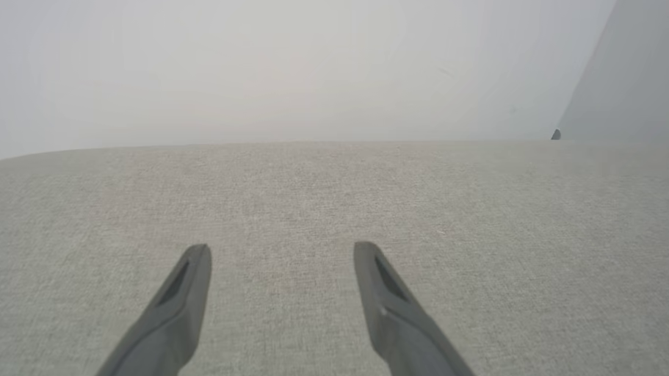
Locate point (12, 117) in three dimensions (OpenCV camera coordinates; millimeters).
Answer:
(-507, -112, 496)

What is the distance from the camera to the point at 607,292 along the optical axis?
22.5 cm

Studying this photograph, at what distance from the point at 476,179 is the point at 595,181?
102 mm

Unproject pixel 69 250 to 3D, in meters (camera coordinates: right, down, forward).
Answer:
(-0.181, 0.043, 0.222)

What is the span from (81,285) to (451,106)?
1.971 feet

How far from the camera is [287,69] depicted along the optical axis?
551mm

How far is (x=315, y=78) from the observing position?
1.862ft

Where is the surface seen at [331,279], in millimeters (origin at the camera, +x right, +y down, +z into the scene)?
(-2, 55, 215)

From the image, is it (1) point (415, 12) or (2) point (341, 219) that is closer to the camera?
(2) point (341, 219)

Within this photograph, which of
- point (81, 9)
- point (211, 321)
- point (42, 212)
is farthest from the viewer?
point (81, 9)

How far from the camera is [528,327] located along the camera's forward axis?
0.656ft

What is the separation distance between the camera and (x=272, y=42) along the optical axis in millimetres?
525

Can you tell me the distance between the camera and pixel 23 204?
26.5 cm

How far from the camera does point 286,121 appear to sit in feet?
1.952

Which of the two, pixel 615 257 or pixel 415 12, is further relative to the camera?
pixel 415 12

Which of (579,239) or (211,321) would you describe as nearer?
(211,321)

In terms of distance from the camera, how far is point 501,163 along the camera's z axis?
1.124 feet

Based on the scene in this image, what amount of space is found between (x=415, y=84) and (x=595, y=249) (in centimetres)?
41.4

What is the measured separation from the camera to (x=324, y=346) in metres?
0.180

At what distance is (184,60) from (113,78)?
0.368 feet

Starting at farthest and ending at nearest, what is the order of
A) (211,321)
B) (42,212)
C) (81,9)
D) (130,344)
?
(81,9) > (42,212) > (211,321) > (130,344)

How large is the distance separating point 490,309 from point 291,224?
0.433 feet

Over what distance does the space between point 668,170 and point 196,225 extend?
0.420 meters
